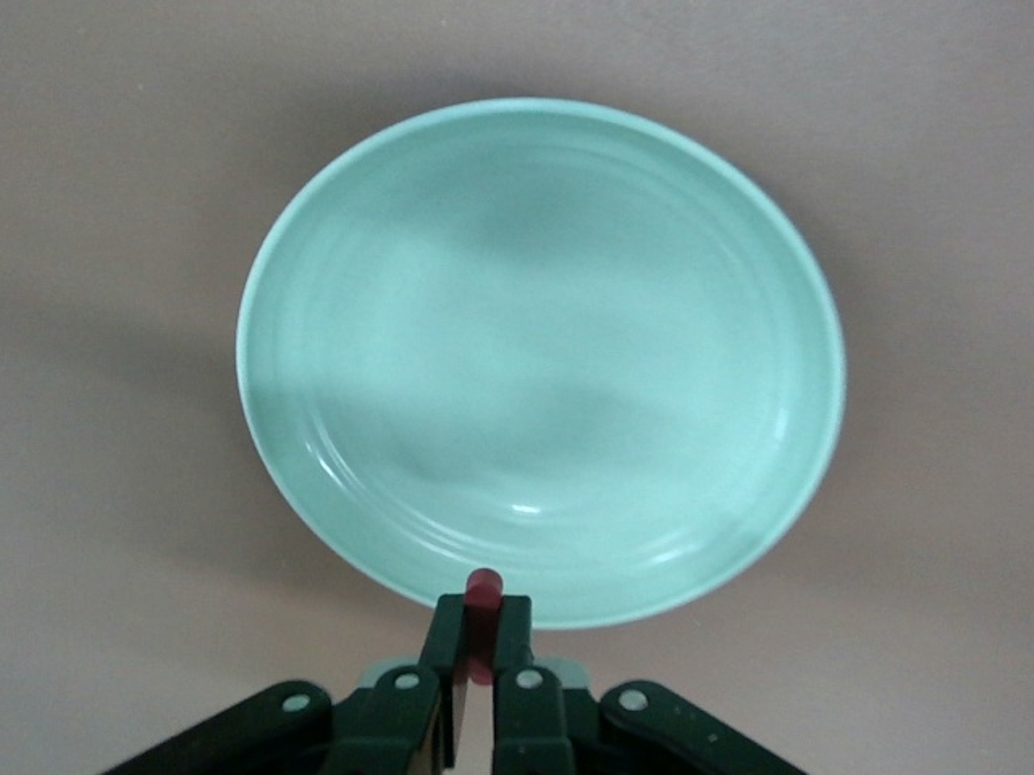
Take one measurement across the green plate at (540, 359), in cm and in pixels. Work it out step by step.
Real size ≈ 19.0 cm
Edges: (241, 303), (840, 419)
Apparent size = √((840 - 241)² + (419 - 303)²) = 610 px
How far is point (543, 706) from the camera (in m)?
0.108
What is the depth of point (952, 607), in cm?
26.7
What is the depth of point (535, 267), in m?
0.206
